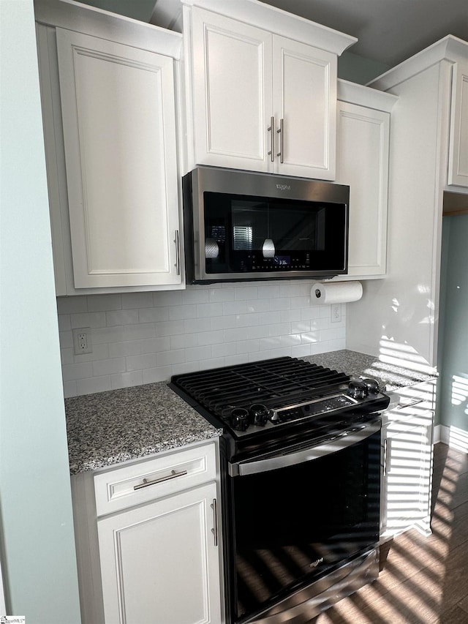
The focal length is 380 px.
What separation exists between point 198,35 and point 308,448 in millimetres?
1623

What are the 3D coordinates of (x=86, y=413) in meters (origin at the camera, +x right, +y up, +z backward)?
(-0.59, -0.41, -1.53)

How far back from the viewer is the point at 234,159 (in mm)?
1567

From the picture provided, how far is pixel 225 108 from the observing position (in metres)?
1.53

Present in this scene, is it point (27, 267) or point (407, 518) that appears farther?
point (407, 518)

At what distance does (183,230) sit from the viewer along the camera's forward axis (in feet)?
5.24

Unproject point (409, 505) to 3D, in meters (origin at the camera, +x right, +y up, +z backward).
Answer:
(0.93, -1.02, -2.03)

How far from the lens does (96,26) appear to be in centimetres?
136

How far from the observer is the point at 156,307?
188 cm

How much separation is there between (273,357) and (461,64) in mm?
1756

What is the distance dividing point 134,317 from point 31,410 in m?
0.90

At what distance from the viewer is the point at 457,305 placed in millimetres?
2971

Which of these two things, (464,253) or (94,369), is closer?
(94,369)

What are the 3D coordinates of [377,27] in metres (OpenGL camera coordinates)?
(0.79, 1.56, -2.10)

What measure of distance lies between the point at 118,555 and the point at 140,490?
21 centimetres

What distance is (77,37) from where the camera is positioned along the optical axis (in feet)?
4.38

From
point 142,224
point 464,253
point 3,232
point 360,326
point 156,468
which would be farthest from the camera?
point 464,253

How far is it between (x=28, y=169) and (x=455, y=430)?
11.0 ft

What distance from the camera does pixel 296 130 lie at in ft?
5.55

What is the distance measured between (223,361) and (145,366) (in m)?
0.44

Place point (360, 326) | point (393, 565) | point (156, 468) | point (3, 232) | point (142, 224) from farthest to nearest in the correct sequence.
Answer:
point (360, 326)
point (393, 565)
point (142, 224)
point (156, 468)
point (3, 232)

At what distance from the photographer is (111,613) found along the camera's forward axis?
1247 millimetres

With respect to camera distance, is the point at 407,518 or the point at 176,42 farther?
the point at 407,518
